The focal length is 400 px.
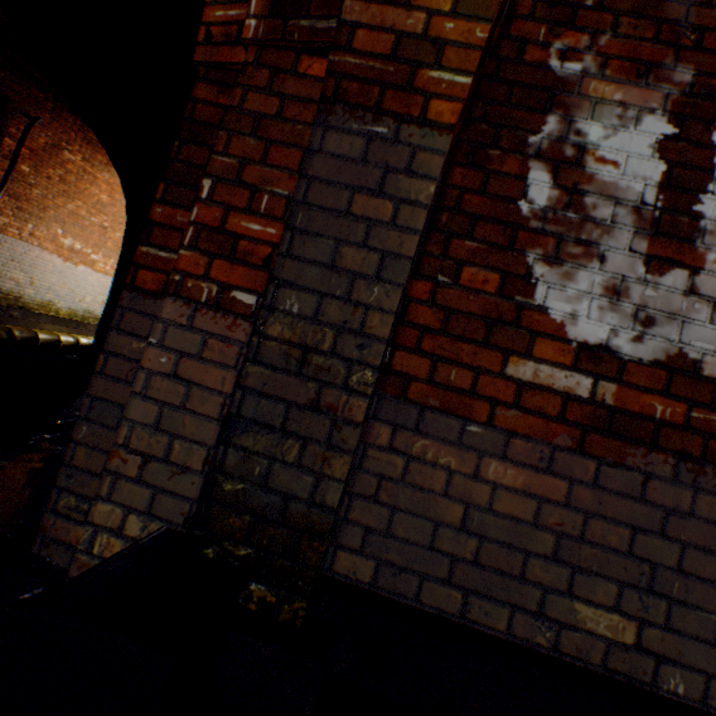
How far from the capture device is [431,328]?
1.47 m

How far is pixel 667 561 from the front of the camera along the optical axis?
4.33 feet

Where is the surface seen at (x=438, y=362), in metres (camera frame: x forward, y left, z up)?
(1.45, -0.29, -0.01)

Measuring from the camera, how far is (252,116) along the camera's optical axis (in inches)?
59.1

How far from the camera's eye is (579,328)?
140 cm

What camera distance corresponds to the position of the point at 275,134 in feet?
4.88

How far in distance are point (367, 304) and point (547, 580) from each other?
1.10 meters

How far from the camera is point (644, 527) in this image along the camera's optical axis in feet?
4.37

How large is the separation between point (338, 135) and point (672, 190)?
121 cm

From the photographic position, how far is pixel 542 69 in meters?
1.48

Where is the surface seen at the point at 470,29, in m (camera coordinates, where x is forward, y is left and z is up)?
(1.28, -0.38, 1.09)

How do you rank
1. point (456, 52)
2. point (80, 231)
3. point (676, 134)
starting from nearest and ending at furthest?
point (456, 52) < point (676, 134) < point (80, 231)

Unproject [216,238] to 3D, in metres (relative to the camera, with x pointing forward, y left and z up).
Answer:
(1.48, 0.52, 0.44)

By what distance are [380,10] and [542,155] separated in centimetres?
76

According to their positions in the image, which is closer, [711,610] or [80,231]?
[711,610]

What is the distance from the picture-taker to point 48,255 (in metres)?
11.0

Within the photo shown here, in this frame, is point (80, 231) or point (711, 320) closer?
point (711, 320)

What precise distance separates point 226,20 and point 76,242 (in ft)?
40.9

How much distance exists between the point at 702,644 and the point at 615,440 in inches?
26.7

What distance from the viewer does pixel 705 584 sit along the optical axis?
1.30 m

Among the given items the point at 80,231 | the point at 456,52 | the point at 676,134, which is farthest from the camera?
the point at 80,231

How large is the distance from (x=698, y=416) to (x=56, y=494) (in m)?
2.39

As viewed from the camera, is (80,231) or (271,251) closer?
(271,251)
